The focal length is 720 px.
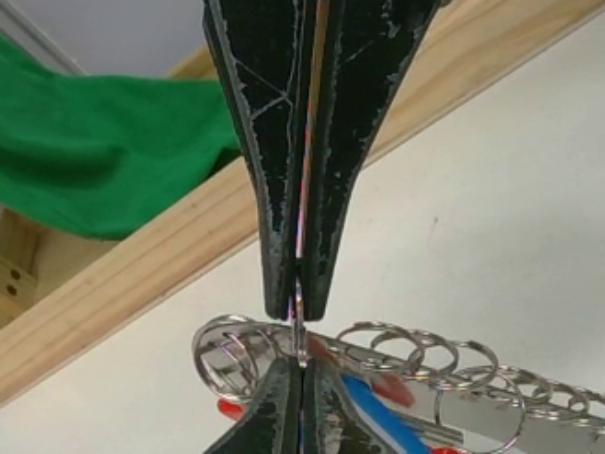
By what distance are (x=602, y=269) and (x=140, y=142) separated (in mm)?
444

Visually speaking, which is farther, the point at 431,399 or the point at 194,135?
the point at 194,135

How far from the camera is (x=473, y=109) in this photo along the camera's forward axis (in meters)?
0.451

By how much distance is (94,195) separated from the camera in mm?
578

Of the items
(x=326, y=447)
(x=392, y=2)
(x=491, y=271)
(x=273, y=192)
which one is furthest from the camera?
(x=491, y=271)

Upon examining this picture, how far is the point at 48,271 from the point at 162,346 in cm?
23.6

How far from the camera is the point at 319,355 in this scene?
6.21 inches

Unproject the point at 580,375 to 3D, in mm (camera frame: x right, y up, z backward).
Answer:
(116, -62, -294)

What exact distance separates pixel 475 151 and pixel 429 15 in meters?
0.315

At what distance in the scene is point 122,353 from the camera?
52.7 cm

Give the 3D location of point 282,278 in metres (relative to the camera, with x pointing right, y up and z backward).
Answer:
(-0.004, -0.011, -0.154)

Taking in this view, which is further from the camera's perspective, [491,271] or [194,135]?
[194,135]

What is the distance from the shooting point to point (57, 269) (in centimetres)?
67.1

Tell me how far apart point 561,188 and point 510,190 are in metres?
0.030

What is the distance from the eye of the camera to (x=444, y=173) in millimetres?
431

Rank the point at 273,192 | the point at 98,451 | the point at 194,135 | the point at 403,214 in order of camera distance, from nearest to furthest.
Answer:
the point at 273,192
the point at 403,214
the point at 98,451
the point at 194,135

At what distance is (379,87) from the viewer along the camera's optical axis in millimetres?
129

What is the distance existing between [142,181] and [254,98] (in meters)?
0.500

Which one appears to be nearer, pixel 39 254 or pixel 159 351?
pixel 159 351

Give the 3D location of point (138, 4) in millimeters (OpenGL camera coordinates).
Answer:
(-177, 240, -798)

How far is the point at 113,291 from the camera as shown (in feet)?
1.730

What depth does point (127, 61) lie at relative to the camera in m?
0.859

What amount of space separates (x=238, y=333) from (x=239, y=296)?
1.050 feet
